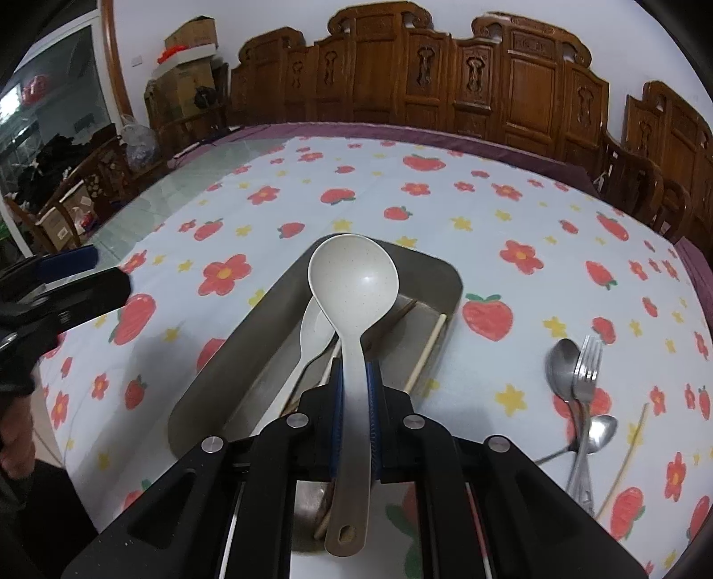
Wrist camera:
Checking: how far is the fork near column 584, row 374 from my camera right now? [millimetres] about 158 mm
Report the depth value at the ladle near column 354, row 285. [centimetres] about 15.6 cm
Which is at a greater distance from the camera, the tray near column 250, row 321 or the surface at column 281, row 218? the surface at column 281, row 218
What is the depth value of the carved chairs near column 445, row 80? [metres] about 0.833 m
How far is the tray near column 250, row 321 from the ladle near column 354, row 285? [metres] about 0.078 m
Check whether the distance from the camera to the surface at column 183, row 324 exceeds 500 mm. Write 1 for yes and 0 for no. 0
